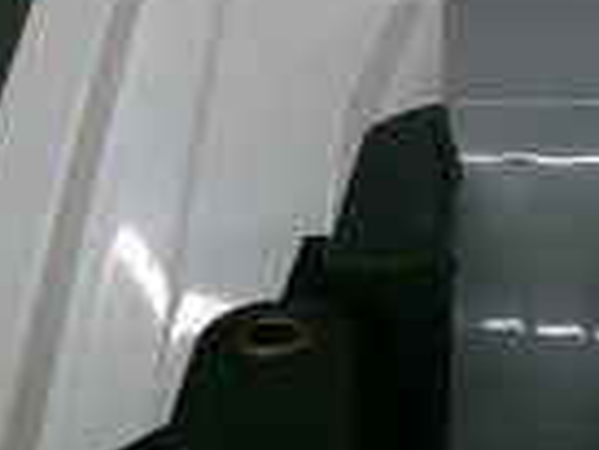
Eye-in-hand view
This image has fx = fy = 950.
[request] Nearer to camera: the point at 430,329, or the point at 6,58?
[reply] the point at 430,329
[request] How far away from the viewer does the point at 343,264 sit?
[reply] 78 millimeters
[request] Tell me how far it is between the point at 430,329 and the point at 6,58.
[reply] 1322 millimeters
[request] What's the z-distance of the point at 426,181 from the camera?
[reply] 90 millimeters
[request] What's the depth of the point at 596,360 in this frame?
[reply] 86 millimeters
